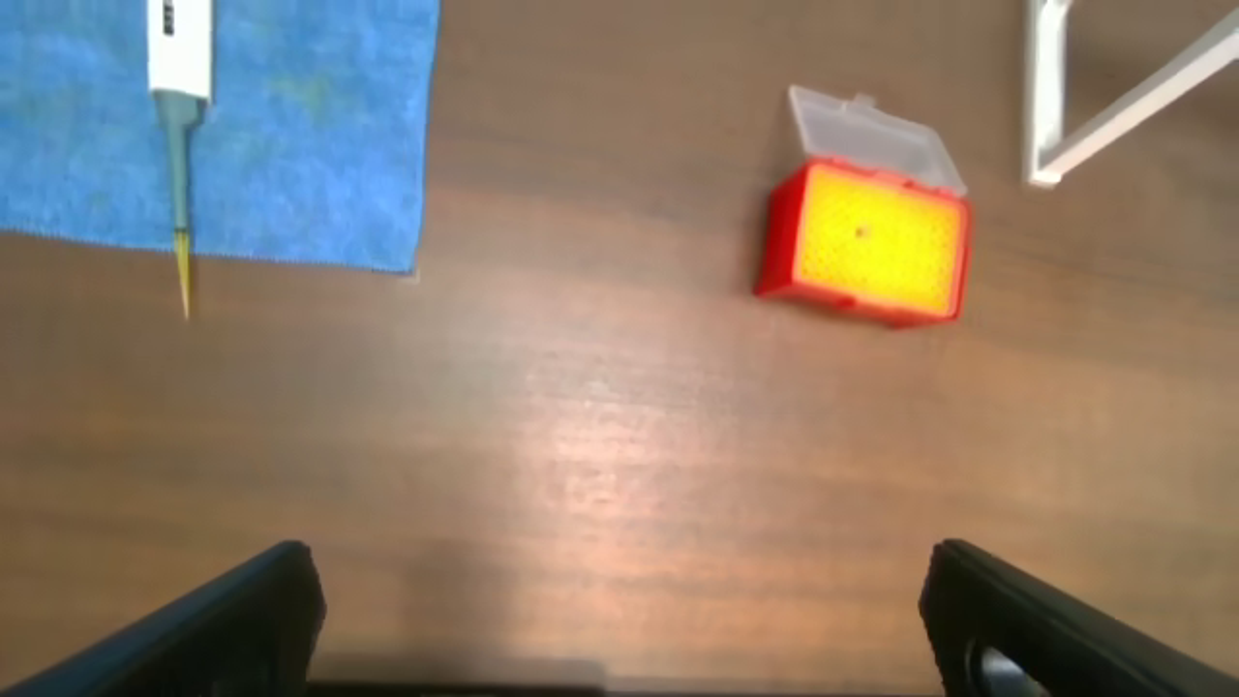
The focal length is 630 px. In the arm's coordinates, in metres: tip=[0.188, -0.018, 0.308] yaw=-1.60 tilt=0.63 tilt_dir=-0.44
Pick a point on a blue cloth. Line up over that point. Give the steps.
Blue cloth: at (306, 161)
Going straight down, the gripper lands at: (498, 454)
Gap right in the picture ~ -0.126 m
Gap up in the picture ~ 0.180 m
Picture right, in the arm's axes = (cos(yaw), sin(yaw)) = (cos(-1.60), sin(-1.60)) = (-0.029, -1.000)
Picture up, in the arm's axes = (-sin(yaw), cos(yaw)) = (1.000, -0.029)
Move = gap right * picture right + gap up * picture up = -0.126 * (-0.029, -1.000) + 0.180 * (1.000, -0.029) = (0.184, 0.121) m
New position = tip + move = (0.188, -0.018) + (0.184, 0.121) = (0.372, 0.103) m
Distance to move = sqrt(0.184**2 + 0.121**2) = 0.220 m
Already lined up (within 0.02 m)? 0.220 >= 0.02, so no
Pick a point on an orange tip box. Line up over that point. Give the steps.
Orange tip box: at (866, 235)
Going straight down, the gripper lands at: (498, 454)
Gap right in the picture ~ 0.229 m
Gap up in the picture ~ 0.147 m
Picture right, in the arm's axes = (cos(yaw), sin(yaw)) = (cos(-1.60), sin(-1.60)) = (-0.029, -1.000)
Picture up, in the arm's axes = (-sin(yaw), cos(yaw)) = (1.000, -0.029)
Move = gap right * picture right + gap up * picture up = 0.229 * (-0.029, -1.000) + 0.147 * (1.000, -0.029) = (0.140, -0.233) m
New position = tip + move = (0.188, -0.018) + (0.140, -0.233) = (0.328, -0.251) m
Distance to move = sqrt(0.140**2 + (-0.233)**2) = 0.272 m
Already lined up (within 0.02 m)? 0.272 >= 0.02, so no
